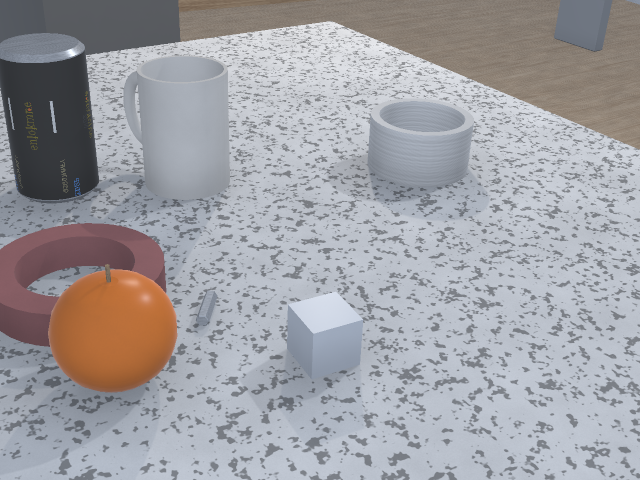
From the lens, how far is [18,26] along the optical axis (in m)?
1.92

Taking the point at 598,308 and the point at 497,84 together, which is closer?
the point at 598,308

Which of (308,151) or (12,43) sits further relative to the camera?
(308,151)

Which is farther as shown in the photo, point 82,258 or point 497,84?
point 497,84

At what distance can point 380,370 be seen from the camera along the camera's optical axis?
48.9 cm

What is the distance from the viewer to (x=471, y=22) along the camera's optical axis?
12.166 ft

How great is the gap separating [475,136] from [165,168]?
32.3cm

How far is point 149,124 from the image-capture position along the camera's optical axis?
65.3 centimetres

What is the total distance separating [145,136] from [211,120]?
5.7 centimetres

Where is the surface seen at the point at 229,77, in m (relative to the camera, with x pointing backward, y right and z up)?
(-0.950, -0.105, 0.188)

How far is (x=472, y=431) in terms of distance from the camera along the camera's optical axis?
44.6 cm

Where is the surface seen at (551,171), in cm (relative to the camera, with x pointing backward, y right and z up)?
(-75.1, 21.2, 6.3)

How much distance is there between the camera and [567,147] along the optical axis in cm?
80.2

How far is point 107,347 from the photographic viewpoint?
42.7 cm

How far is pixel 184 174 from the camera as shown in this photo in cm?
66.4

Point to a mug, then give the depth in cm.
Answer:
(181, 125), 64.3 cm

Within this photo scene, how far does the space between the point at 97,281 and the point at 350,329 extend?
14.5 centimetres

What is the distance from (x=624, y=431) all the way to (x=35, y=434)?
317 mm
